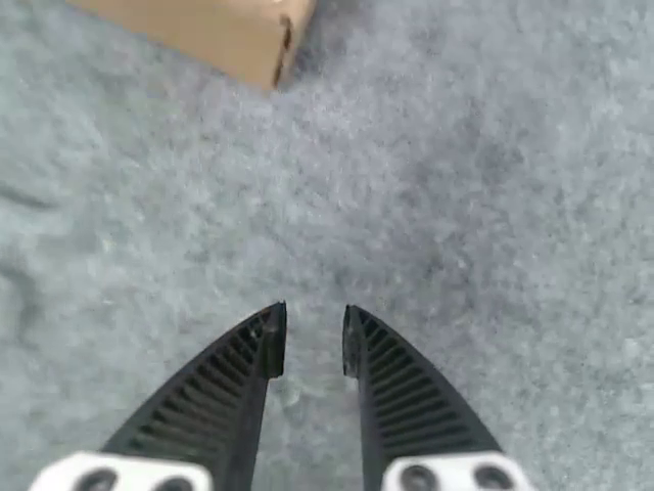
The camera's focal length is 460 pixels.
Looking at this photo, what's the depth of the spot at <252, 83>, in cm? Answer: 17.9 cm
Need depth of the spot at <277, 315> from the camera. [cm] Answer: 12.7 cm
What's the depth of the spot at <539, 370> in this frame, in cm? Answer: 19.7 cm
